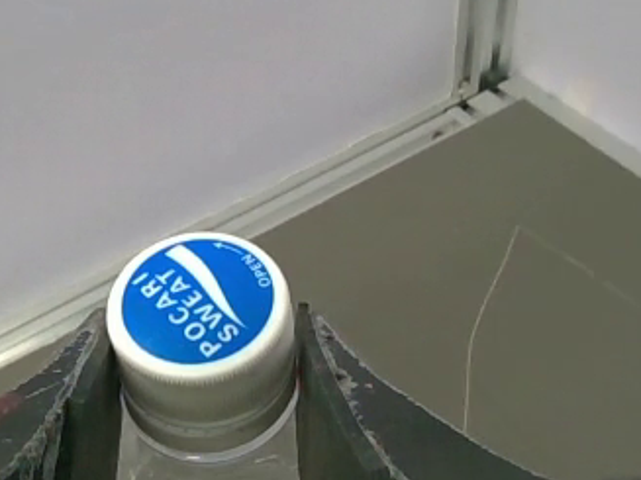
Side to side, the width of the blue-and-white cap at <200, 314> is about 2.7 cm.
